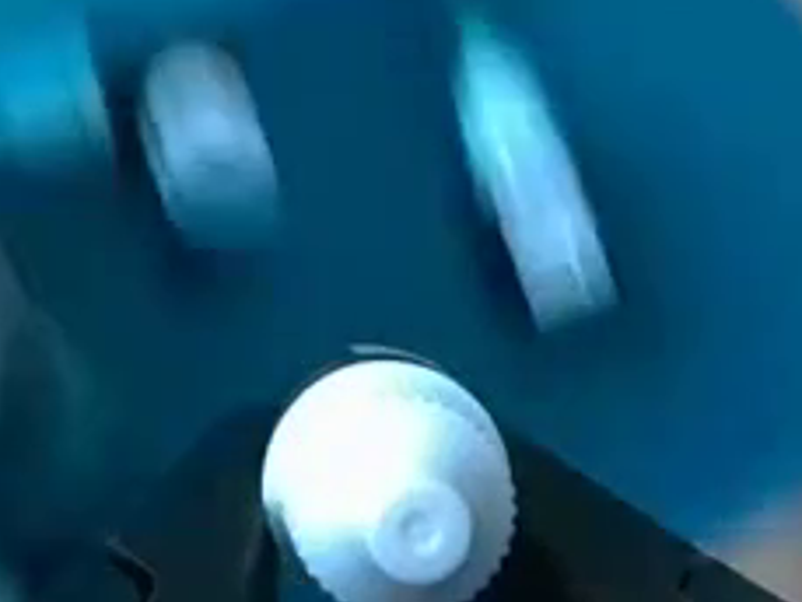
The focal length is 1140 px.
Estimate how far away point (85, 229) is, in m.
0.193
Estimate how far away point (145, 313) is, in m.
0.190
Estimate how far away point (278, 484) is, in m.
0.083
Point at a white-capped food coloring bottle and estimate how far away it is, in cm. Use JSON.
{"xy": [383, 484], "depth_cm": 7.2}
